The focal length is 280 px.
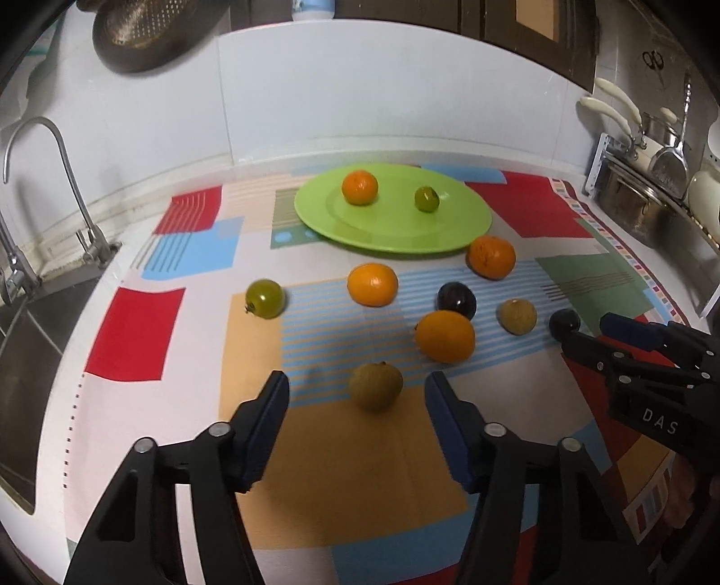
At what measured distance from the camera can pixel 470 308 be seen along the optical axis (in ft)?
0.571

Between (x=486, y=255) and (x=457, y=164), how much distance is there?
26.5 cm

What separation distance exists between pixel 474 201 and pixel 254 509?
353mm

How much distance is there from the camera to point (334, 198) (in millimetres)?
304

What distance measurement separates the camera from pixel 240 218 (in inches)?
11.74

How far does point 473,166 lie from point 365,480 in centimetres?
45.9

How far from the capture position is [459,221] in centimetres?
27.2

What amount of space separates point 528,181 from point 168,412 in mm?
580

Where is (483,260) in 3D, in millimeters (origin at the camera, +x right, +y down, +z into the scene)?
(103, -37, 207)

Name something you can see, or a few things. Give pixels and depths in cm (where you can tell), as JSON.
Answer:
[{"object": "dark plum", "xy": [563, 322], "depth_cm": 16.5}, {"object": "sink", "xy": [27, 342]}]

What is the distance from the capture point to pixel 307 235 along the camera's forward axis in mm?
266

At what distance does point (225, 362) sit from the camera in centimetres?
16.6

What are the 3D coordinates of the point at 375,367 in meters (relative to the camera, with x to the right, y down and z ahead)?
(0.009, 0.032, 0.141)

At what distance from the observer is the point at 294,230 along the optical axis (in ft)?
0.897

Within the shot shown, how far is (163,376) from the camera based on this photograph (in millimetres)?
154

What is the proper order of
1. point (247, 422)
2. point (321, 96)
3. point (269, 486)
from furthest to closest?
1. point (321, 96)
2. point (269, 486)
3. point (247, 422)

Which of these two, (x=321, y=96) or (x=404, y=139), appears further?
(x=404, y=139)

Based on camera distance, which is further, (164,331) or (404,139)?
(404,139)
